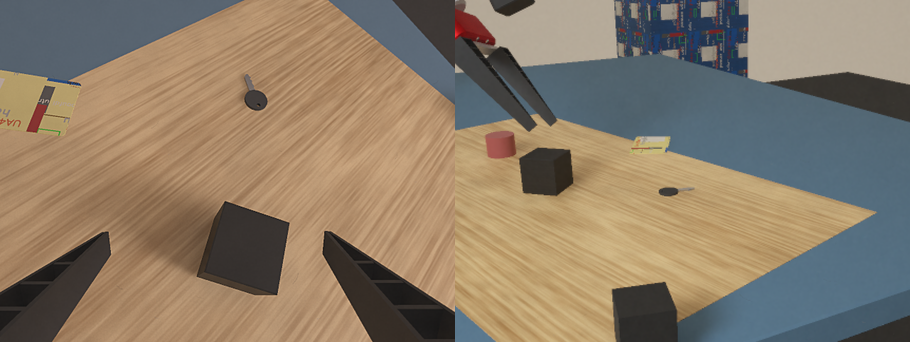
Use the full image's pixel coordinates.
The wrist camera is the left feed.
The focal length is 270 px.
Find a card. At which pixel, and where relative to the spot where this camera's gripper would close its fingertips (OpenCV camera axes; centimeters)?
(36,103), offset (-15.0, -9.0, 8.7)

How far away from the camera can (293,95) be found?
0.285 m

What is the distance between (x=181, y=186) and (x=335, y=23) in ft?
0.968

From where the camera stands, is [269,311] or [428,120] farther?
[428,120]

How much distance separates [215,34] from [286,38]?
84 millimetres

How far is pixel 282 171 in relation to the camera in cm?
24.5

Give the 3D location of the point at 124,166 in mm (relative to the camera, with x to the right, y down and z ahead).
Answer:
(-81, -4, 218)

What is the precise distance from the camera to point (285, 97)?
281 mm

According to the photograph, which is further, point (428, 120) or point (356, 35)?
point (356, 35)

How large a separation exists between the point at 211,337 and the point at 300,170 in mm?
150

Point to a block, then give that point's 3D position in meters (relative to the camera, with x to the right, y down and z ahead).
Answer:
[244, 251], at (0.010, 0.048, 0.165)

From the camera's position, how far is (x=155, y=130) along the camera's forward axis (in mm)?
236

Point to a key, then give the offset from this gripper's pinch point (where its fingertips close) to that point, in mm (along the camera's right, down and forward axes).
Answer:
[253, 96], offset (31, -108, 134)

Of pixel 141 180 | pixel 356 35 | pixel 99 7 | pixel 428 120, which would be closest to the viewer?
pixel 141 180

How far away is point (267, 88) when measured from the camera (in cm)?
28.2

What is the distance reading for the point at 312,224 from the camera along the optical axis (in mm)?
230

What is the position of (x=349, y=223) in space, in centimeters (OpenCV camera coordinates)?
(10.5, 4.5, 23.8)

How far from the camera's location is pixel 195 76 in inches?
10.60

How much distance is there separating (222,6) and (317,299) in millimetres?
318

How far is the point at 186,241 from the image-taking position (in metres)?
0.204
